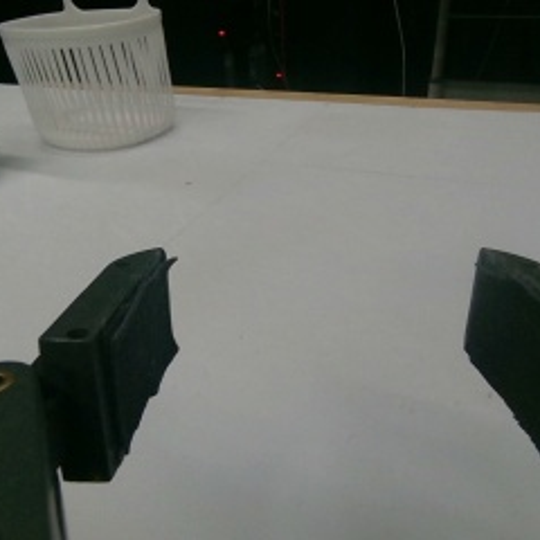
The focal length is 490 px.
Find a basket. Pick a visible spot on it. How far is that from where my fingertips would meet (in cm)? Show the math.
Where the fingertips would meet: at (319, 298), depth: about 11.2 cm
Basket: at (86, 55), depth: about 35.5 cm
Ahead = object depth - fingertip depth = 35.5 - 11.2 = 24.3 cm
Right of the fingertips: about -15.0 cm
Down from the fingertips: about -16.3 cm
Distance = sqrt(ahead^2 + right^2 + down^2) = sqrt(24.3^2 + (-15.0)^2 + (-16.3)^2) = 32.9 cm
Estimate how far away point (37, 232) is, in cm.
29.5
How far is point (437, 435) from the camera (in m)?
0.16
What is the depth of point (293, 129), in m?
0.41
